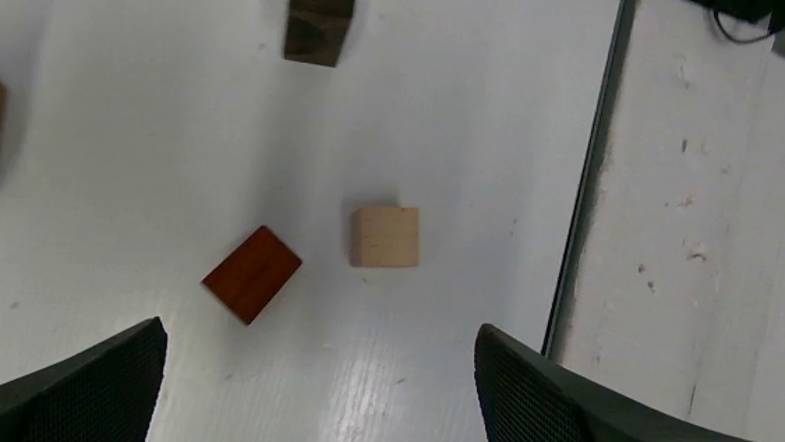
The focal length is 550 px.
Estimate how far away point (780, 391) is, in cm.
33.9
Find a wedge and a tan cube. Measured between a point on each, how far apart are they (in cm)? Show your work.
Wedge: pixel (253, 273), depth ≈ 26.7 cm
Tan cube: pixel (385, 237), depth ≈ 27.1 cm
Offset across the image ≈ 6.7 cm
Depth offset = 27.1 − 26.7 = 0.4 cm
Distance = √(offset across the image² + depth offset²) = √(6.7² + 0.4²) = 6.7 cm
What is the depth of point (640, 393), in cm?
31.7
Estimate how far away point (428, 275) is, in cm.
30.4
